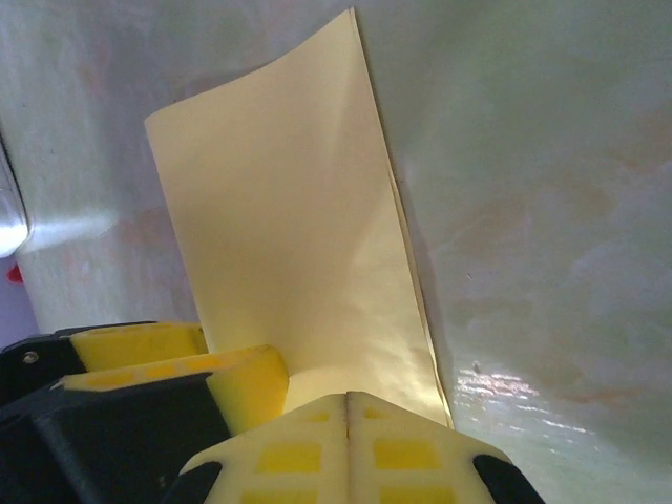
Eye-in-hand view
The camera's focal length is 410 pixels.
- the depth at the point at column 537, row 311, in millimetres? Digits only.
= 88
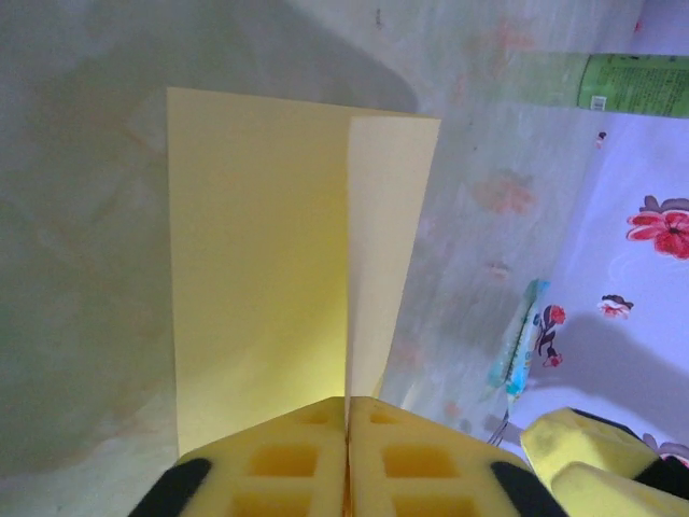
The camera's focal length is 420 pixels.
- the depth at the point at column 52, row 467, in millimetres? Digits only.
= 76
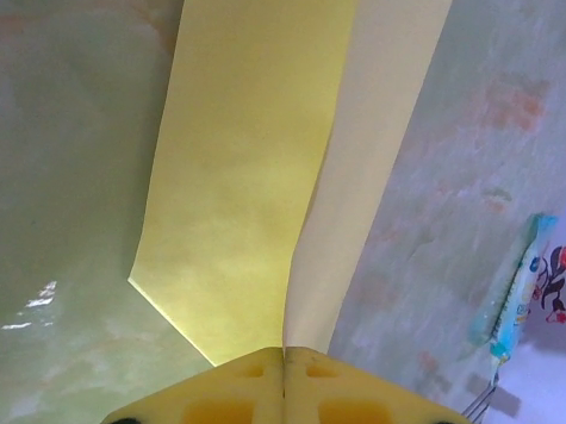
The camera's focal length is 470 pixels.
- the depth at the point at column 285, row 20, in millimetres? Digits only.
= 100
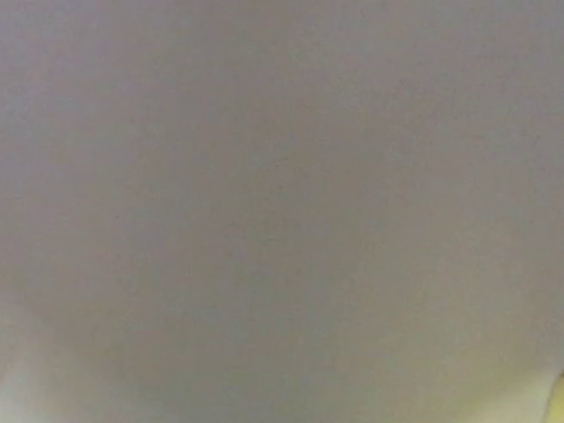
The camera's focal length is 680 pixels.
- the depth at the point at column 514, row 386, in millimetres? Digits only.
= 94
